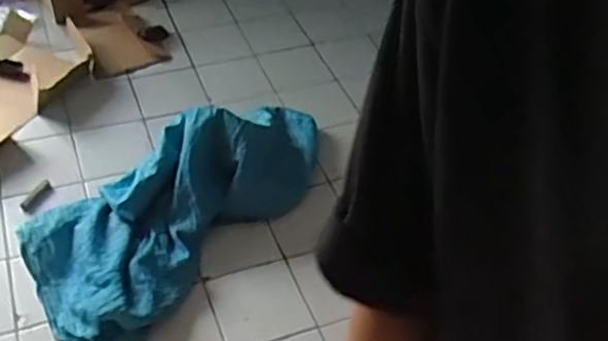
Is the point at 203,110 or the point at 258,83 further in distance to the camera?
the point at 258,83

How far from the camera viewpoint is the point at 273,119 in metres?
1.787

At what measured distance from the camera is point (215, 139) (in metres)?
1.637

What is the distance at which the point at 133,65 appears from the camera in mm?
2080

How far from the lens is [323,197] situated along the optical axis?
68.80 inches

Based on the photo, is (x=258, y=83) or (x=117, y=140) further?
(x=258, y=83)

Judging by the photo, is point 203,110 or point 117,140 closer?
point 203,110

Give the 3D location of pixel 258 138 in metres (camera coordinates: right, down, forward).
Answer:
(-0.114, -0.081, 1.698)

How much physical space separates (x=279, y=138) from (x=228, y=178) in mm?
190

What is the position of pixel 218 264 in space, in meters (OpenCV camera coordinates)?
(-0.195, 0.214, 1.545)

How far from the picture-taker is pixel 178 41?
7.223ft

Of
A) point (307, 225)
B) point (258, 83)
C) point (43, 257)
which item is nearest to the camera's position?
point (43, 257)

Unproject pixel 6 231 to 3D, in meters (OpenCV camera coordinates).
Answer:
(-0.700, 0.144, 1.597)

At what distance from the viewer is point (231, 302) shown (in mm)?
1496

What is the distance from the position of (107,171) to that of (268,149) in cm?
43.9

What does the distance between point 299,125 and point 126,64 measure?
2.000 ft

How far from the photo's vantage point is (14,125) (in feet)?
6.013

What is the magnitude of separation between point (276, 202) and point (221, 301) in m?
0.319

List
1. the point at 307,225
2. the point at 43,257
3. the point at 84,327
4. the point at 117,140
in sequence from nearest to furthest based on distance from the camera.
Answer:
the point at 84,327 < the point at 43,257 < the point at 307,225 < the point at 117,140

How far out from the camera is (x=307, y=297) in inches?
60.99

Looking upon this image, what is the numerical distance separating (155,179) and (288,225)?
338mm

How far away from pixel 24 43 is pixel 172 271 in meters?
1.056

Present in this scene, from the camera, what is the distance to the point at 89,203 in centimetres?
160.9
